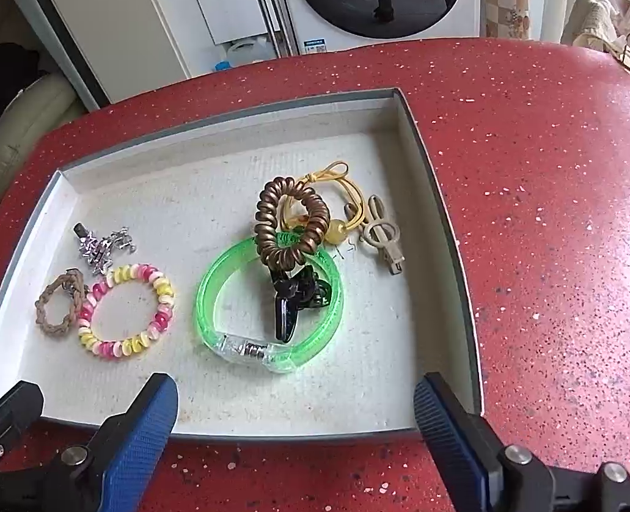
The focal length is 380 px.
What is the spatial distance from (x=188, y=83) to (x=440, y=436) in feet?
1.366

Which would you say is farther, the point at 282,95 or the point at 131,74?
the point at 131,74

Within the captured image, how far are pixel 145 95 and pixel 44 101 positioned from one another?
2.217 ft

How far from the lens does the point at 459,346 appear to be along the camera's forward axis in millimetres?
145

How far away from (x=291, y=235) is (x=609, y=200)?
21.5cm

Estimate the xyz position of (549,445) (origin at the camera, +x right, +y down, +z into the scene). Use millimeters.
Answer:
(108, 83, 131)

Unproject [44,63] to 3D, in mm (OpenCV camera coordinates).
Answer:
(-906, -685, 918)

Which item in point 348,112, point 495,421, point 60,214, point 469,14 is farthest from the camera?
point 469,14

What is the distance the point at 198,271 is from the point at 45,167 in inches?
12.54

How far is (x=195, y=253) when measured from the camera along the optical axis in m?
0.221

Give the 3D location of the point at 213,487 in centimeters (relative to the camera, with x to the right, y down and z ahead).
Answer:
(-4.6, 10.7, 14.6)

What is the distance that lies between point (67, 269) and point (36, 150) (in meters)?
0.293

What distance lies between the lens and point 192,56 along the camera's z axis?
35.45 inches

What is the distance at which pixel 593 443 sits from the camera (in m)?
0.124

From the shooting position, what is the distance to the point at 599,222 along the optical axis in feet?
0.619

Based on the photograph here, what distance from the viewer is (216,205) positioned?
0.796ft

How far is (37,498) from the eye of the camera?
0.051 m

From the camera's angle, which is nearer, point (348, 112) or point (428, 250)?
point (428, 250)

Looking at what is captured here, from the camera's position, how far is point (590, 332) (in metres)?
0.155

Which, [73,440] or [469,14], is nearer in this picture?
[73,440]

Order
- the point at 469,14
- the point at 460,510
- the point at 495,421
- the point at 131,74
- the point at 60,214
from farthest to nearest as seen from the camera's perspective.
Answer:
the point at 469,14 > the point at 131,74 > the point at 60,214 > the point at 495,421 > the point at 460,510

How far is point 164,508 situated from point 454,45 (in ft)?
1.472

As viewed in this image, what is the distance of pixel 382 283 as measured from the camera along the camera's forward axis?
0.189 metres
